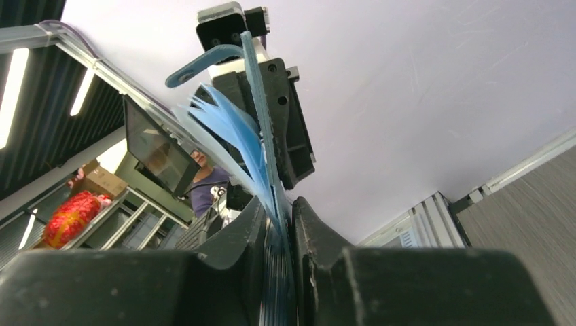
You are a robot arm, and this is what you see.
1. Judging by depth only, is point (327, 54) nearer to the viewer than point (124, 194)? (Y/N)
Y
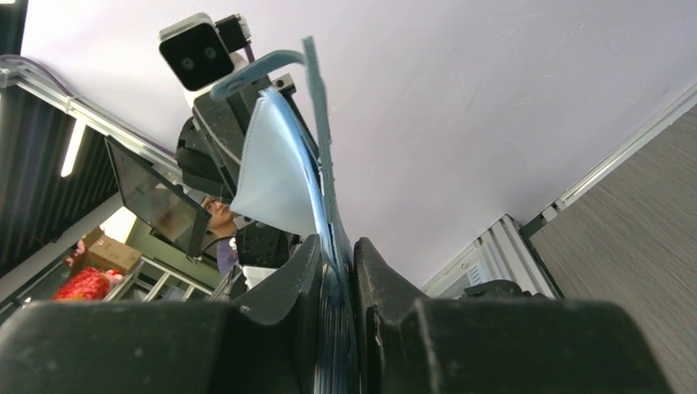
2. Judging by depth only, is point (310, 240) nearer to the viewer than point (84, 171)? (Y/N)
Y
